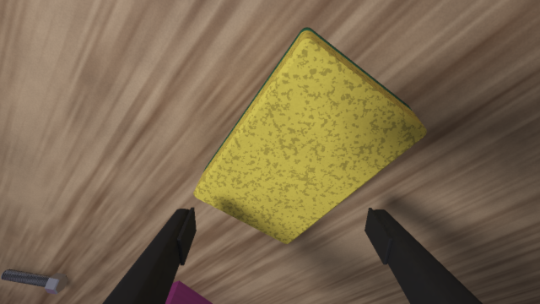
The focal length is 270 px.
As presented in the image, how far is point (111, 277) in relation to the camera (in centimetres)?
26.0

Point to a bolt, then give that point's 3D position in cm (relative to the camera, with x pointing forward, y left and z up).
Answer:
[37,279], at (25.9, 22.5, -12.4)

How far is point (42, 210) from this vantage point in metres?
0.21

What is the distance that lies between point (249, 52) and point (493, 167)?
5.70 inches

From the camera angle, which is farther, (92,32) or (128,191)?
(128,191)

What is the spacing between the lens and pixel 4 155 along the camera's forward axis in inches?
7.09

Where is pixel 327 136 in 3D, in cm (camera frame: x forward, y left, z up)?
(11.8, -2.5, 0.7)

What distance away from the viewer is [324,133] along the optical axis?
4.60 inches

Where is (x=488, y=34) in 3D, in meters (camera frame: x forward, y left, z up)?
(0.111, -0.091, 0.049)

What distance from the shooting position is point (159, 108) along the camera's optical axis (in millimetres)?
147

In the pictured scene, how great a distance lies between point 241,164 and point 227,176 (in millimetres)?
11

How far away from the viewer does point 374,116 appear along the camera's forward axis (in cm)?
11.0

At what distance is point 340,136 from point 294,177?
0.03 meters

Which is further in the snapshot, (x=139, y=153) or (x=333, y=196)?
(x=139, y=153)

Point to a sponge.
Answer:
(306, 141)

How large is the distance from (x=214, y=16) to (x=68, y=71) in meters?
0.09

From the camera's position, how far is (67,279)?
270mm

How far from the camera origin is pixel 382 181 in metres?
0.16

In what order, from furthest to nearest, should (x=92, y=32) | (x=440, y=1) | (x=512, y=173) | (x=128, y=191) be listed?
(x=128, y=191) → (x=512, y=173) → (x=92, y=32) → (x=440, y=1)
